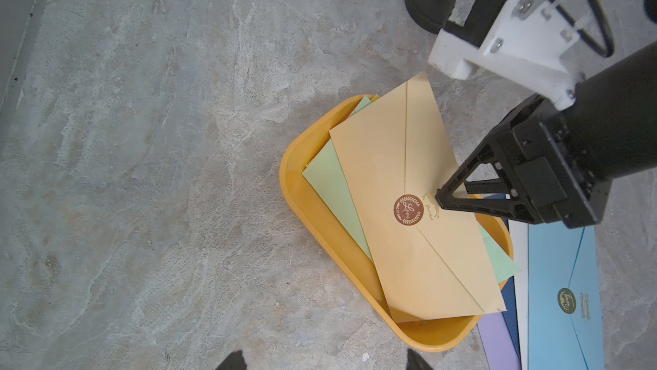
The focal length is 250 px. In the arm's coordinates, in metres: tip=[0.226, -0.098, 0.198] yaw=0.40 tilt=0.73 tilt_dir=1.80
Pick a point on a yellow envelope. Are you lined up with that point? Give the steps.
Yellow envelope: pixel (393, 148)
Spot straight below the gripper: (302, 311)
Offset right in the picture ≈ 0.093 m
Offset up in the picture ≈ 0.161 m
Picture right, in the arm's axes = (cos(yaw), sin(yaw)) = (cos(0.40), sin(0.40)) = (0.921, 0.389)
Picture up, in the arm's axes = (-sin(yaw), cos(yaw)) = (-0.389, 0.921)
Move = offset right × picture right + offset up × picture up = 0.093 × (0.921, 0.389) + 0.161 × (-0.389, 0.921) = (0.023, 0.184) m
New position = tip + move = (0.226, -0.098) + (0.023, 0.184) = (0.249, 0.086) m
Length of the move = √(0.023² + 0.184²) = 0.185 m
Lined up (within 0.02 m)? 0.185 ≥ 0.02, so no
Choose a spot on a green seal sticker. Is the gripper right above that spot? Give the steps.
Green seal sticker: pixel (566, 297)
Spot straight below the gripper: (302, 311)
Offset right in the picture ≈ 0.346 m
Offset up in the picture ≈ 0.009 m
Picture right, in the arm's axes = (cos(yaw), sin(yaw)) = (cos(0.40), sin(0.40)) = (0.921, 0.389)
Picture up, in the arm's axes = (-sin(yaw), cos(yaw)) = (-0.389, 0.921)
Move = offset right × picture right + offset up × picture up = 0.346 × (0.921, 0.389) + 0.009 × (-0.389, 0.921) = (0.315, 0.143) m
New position = tip + move = (0.226, -0.098) + (0.315, 0.143) = (0.541, 0.045) m
Length of the move = √(0.315² + 0.143²) = 0.346 m
Lined up (within 0.02 m)? 0.346 ≥ 0.02, so no
